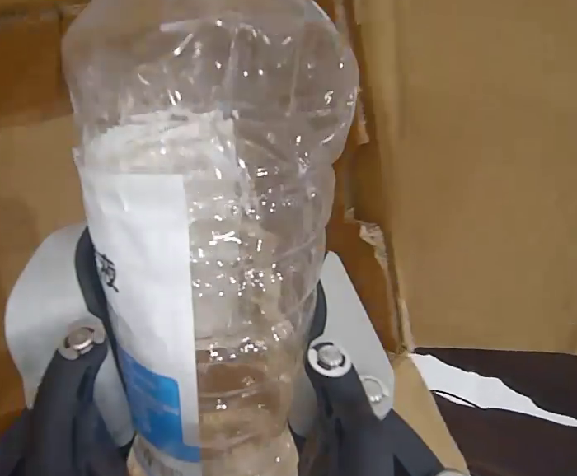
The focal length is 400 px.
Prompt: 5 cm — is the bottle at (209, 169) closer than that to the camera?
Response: no

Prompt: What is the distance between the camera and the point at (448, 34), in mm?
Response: approx. 214 mm

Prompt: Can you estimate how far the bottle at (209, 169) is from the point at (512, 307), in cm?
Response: approx. 23.0 cm

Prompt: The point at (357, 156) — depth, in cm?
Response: approx. 25.8 cm

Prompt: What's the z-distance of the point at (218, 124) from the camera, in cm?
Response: approx. 7.2 cm

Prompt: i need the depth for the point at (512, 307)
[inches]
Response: approx. 9.7 in

